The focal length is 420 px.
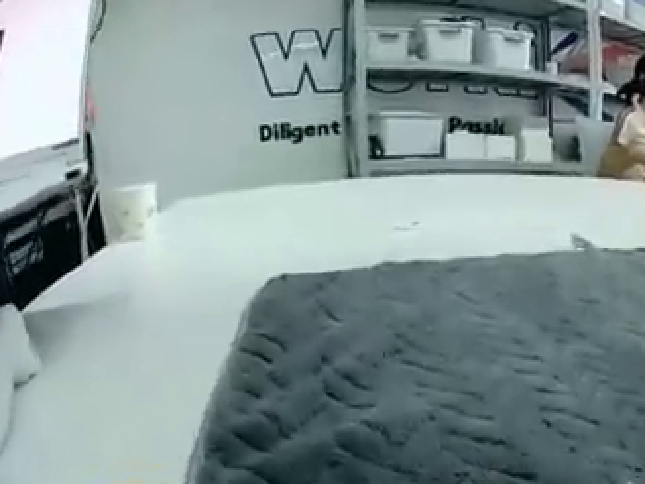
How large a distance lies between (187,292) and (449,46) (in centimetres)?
217.7

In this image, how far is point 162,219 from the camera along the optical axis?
2.661 feet

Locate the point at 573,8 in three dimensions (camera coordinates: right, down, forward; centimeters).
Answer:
(153.8, -164.8, 208.2)

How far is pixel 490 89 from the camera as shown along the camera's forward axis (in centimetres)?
274.4

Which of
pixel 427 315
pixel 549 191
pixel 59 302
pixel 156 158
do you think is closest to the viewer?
pixel 427 315

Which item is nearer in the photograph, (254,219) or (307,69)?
(254,219)

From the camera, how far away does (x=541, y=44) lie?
265.8 cm

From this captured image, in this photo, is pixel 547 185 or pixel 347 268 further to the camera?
pixel 547 185

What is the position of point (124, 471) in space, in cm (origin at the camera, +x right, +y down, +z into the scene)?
(-9.4, 9.7, 15.2)

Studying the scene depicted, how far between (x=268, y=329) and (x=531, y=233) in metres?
0.361

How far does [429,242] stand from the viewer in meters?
0.449

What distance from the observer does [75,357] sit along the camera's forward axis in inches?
10.39

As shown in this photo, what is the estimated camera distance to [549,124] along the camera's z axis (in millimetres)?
2697

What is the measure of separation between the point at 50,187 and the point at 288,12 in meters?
2.731

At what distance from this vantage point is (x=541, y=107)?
9.141 ft

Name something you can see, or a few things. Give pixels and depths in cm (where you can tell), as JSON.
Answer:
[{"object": "white cup", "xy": [128, 209], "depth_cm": 62.7}, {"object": "white table", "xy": [347, 223]}, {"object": "grey towel", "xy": [522, 431], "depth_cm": 14.6}]

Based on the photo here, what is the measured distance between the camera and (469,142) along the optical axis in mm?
2370

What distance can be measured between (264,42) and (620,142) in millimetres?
2194
